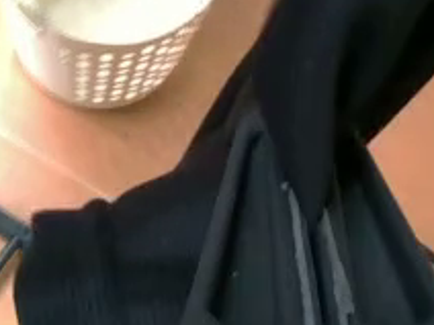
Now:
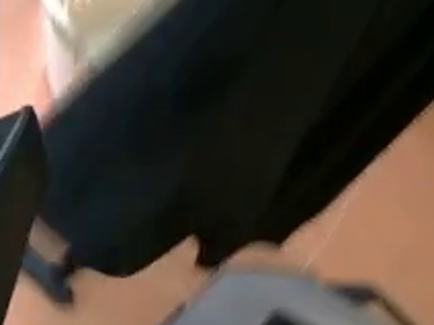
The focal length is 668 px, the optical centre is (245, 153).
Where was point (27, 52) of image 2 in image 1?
out of view
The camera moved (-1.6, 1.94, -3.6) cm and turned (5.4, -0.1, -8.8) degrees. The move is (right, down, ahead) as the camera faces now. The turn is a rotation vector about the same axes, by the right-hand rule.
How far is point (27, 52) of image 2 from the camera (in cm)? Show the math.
Match in image 1: out of view, so can't triangulate
Estimated depth ≈ 138.5 cm
